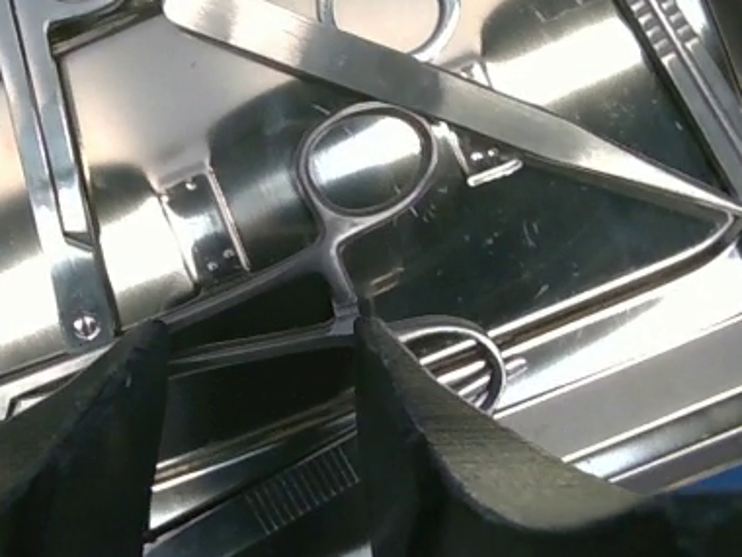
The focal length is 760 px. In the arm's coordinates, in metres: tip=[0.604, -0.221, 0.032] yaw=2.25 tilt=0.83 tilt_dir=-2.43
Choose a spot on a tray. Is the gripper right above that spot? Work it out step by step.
Tray: pixel (645, 315)
Going straight down, the gripper lands at: (264, 323)
Gap right in the picture ~ 0.078 m
Gap up in the picture ~ 0.003 m
Picture right, in the arm's axes = (cos(yaw), sin(yaw)) = (cos(2.25), sin(2.25)) = (-0.628, 0.778)
Picture up, in the arm's axes = (-sin(yaw), cos(yaw)) = (-0.778, -0.628)
Move = gap right * picture right + gap up * picture up = 0.078 * (-0.628, 0.778) + 0.003 * (-0.778, -0.628) = (-0.051, 0.059) m
Target = tip + move = (0.604, -0.221) + (-0.051, 0.059) = (0.553, -0.162) m
Distance to move = sqrt((-0.051)**2 + 0.059**2) = 0.078 m
Lined up (within 0.02 m)? 0.078 >= 0.02, so no
